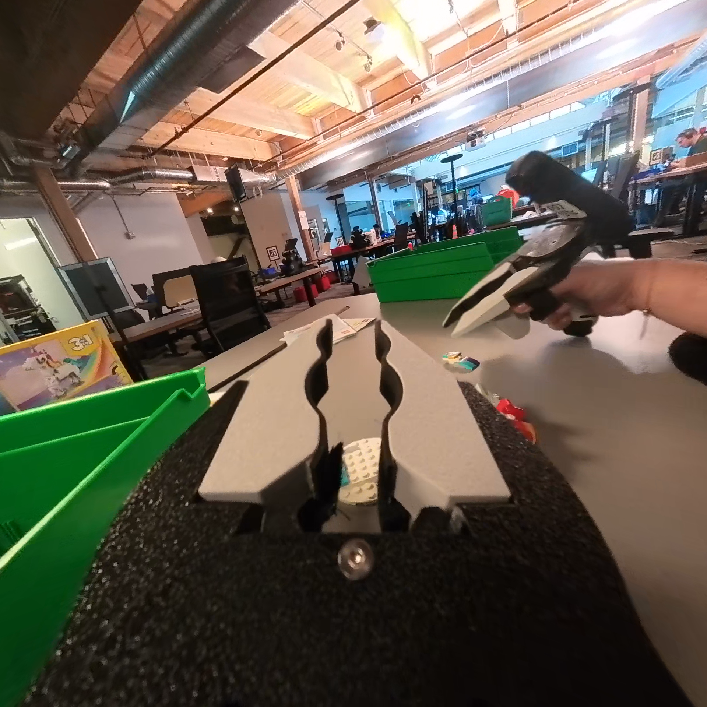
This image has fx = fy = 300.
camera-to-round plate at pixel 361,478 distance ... 20.5 cm
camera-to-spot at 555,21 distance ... 409.2 cm
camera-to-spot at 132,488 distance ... 12.6 cm
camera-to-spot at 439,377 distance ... 9.7 cm
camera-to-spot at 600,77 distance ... 466.0 cm
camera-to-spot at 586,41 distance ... 397.7 cm
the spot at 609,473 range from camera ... 17.4 cm
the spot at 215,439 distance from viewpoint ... 7.5 cm
